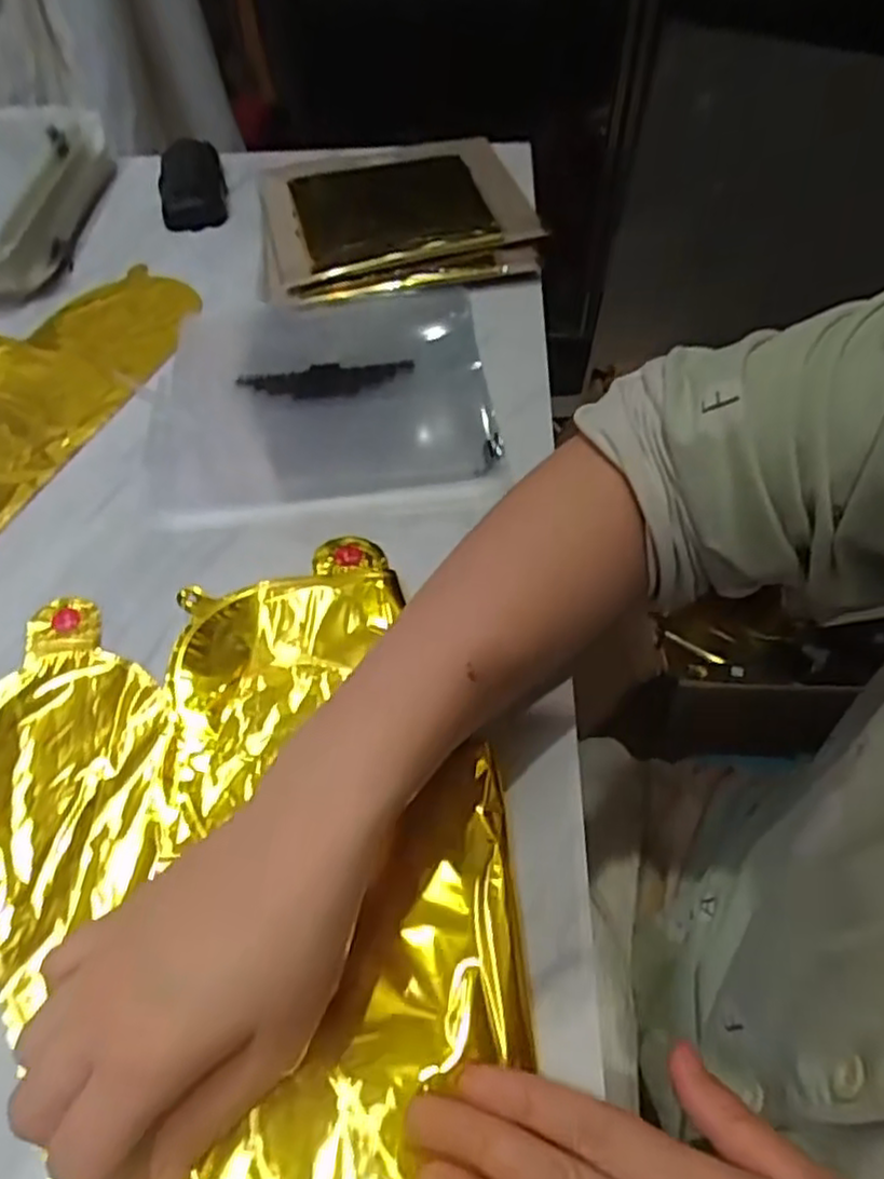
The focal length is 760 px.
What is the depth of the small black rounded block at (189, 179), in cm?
62.6
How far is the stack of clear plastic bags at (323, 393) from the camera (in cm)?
48.9
